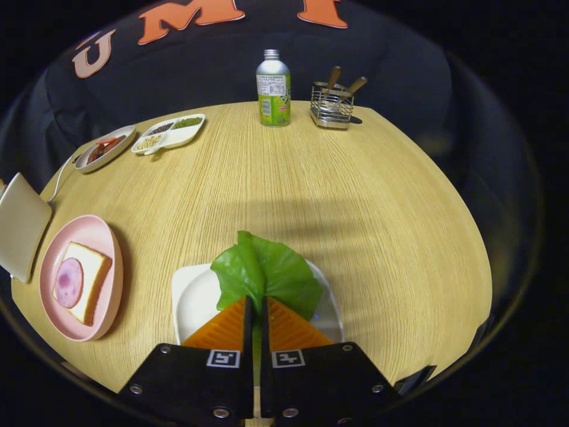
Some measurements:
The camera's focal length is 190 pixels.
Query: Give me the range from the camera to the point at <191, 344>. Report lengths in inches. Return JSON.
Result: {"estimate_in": 2.6}
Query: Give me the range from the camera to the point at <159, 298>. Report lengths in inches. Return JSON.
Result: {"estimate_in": 5.9}
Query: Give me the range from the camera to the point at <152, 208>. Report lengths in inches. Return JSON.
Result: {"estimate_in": 8.8}
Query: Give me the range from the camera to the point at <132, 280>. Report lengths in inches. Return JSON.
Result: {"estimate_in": 6.2}
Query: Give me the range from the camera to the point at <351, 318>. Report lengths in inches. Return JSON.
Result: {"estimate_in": 5.9}
